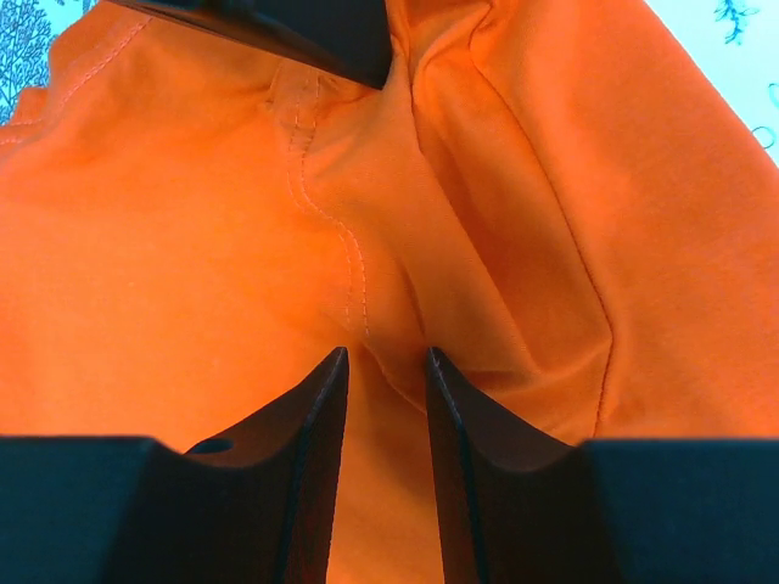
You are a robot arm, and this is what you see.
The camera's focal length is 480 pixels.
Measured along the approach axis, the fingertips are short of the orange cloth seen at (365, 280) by 1.0 inches.
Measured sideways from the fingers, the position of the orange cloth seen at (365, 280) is 0.3 inches left.
